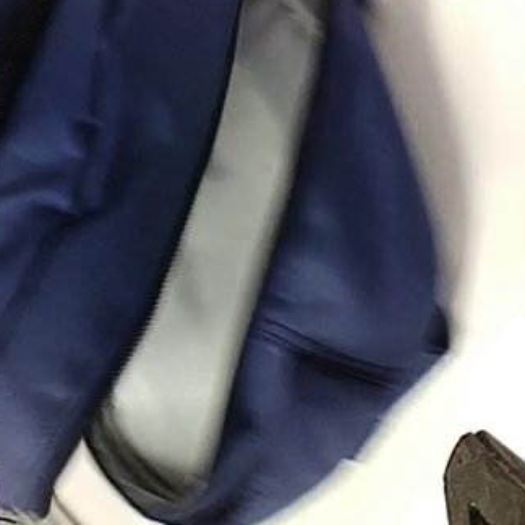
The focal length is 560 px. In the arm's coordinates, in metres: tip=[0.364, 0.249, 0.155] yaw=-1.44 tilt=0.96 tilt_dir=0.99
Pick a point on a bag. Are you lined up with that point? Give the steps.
Bag: pixel (145, 204)
Going straight down, the gripper lands at: (514, 340)
Gap right in the image ≈ -0.071 m
Gap up in the image ≈ 0.054 m
Image right, in the arm's axes = (cos(yaw), sin(yaw)) = (cos(-1.44), sin(-1.44)) = (0.130, -0.991)
Image up, in the arm's axes = (-sin(yaw), cos(yaw)) = (0.991, 0.130)
Move = gap right × image right + gap up × image up = -0.071 × (0.130, -0.991) + 0.054 × (0.991, 0.130) = (0.044, 0.077) m
New position = tip + move = (0.364, 0.249) + (0.044, 0.077) = (0.408, 0.326) m
Length of the move = √(0.044² + 0.077²) = 0.089 m
Lined up (within 0.02 m)? 0.089 ≥ 0.02, so no
